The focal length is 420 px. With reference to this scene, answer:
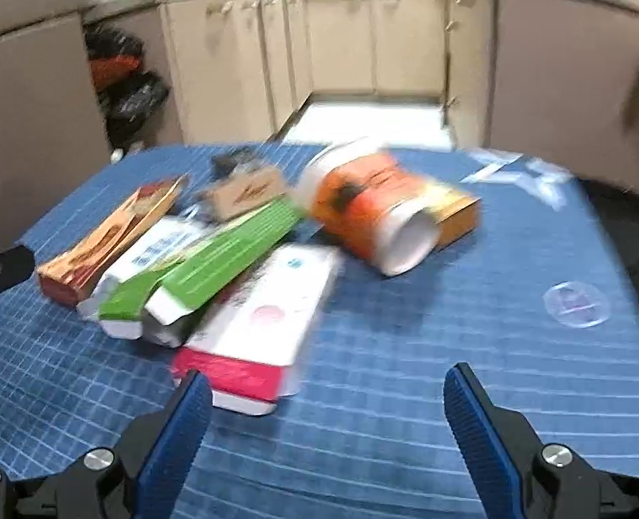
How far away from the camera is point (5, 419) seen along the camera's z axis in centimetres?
19.2

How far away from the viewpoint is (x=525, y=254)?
0.28 m

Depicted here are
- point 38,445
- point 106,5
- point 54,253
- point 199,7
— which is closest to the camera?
point 38,445

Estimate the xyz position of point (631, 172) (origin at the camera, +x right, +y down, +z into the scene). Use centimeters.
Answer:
(82.3, -24.0, 84.8)

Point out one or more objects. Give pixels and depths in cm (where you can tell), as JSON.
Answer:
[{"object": "pink-and-white box", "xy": [266, 327], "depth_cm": 21.9}, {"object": "tipped orange cup", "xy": [373, 212], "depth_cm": 25.0}, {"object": "clear round disc", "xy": [575, 302]}]

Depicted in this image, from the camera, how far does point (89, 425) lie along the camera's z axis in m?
0.19

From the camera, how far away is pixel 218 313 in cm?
23.3

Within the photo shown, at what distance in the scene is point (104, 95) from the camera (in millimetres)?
913

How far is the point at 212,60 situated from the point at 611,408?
1.32 meters

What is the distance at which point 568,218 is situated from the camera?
12.56 inches

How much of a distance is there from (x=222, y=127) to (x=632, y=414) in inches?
53.57

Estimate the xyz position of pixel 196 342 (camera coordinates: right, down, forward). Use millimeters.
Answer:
(-67, 45, 214)

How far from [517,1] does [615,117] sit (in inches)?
14.84

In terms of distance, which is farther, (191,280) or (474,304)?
(474,304)

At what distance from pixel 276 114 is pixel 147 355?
1.78 metres

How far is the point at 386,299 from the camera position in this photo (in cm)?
25.8

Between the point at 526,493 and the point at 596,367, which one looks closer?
the point at 526,493

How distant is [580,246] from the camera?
286 millimetres
